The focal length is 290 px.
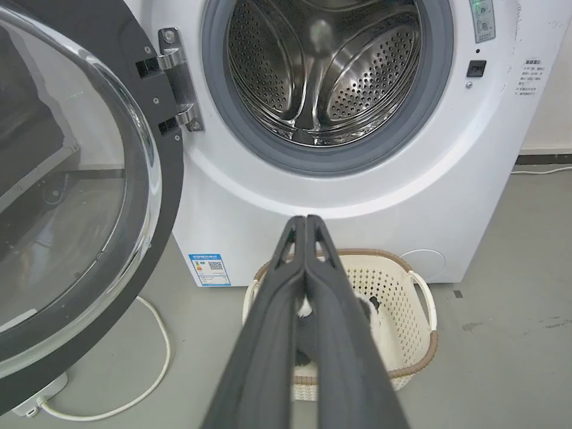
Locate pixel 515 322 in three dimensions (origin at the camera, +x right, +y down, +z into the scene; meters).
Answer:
(0.482, 0.228, 0.563)

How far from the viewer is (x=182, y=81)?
40.8 cm

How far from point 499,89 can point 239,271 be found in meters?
0.566

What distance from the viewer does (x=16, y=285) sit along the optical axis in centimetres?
31.3

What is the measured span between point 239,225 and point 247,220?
0.022 m

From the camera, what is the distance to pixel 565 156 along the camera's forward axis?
92.3 centimetres

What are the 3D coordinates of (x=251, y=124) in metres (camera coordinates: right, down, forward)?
(-0.054, -0.140, 0.456)

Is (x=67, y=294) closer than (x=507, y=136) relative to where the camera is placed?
Yes

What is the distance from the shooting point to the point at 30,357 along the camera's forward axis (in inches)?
9.63

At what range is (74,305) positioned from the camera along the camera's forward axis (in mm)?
305

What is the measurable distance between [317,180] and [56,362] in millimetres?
414

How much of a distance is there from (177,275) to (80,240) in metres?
0.437

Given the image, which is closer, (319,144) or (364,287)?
(319,144)

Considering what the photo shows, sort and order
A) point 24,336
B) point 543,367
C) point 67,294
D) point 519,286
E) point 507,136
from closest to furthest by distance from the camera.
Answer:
1. point 24,336
2. point 67,294
3. point 507,136
4. point 543,367
5. point 519,286

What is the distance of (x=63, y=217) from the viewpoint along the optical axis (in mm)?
343

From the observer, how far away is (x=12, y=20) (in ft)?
0.760

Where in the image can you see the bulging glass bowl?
(24, 196)

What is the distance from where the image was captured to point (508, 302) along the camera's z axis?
0.599 meters
